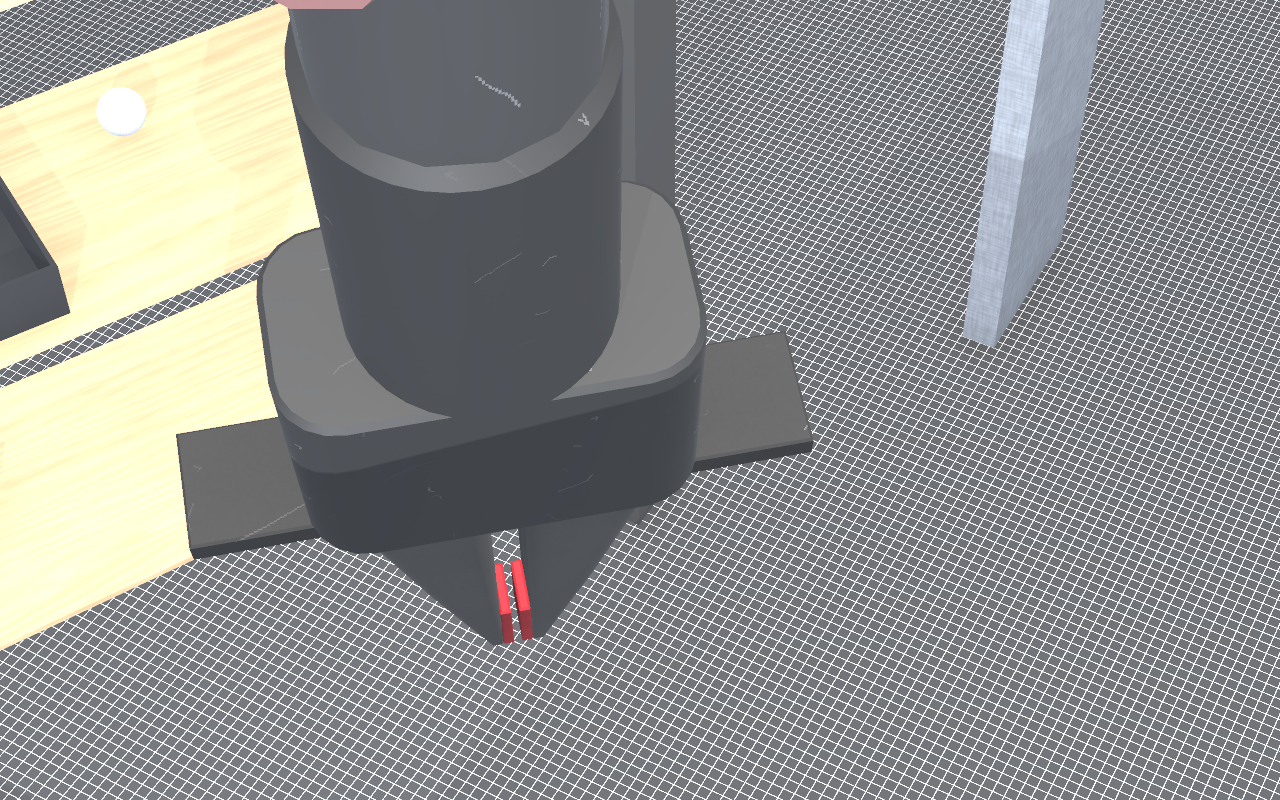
viewer distance to the surface at (x=470, y=468) (inches):
14.9
spatial distance the surface at (x=16, y=381) to the surface at (x=470, y=468) (inches):
70.5
the surface at (x=349, y=1) camera distance (inches):
9.1
the surface at (x=372, y=562) depth estimate (inches):
76.2
the surface at (x=16, y=381) depth (inches):
82.0
estimated depth of the surface at (x=403, y=306) (inches):
12.8
